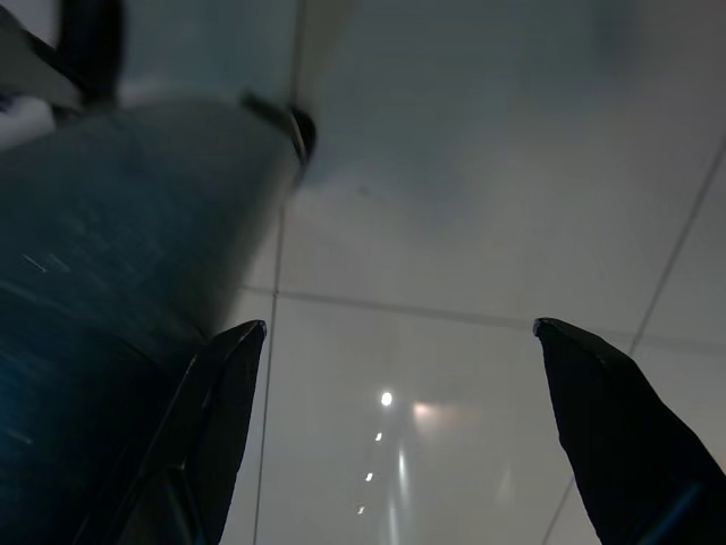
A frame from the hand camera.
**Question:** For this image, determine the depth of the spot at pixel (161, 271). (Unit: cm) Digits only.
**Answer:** 10.3

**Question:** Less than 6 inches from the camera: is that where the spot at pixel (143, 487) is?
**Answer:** Yes

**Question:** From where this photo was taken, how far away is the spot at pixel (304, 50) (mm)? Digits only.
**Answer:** 526

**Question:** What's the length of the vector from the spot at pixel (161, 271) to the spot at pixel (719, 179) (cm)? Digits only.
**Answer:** 75.4

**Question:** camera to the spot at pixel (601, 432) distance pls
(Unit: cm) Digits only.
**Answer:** 8.4

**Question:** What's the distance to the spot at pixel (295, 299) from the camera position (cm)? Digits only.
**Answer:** 64.3

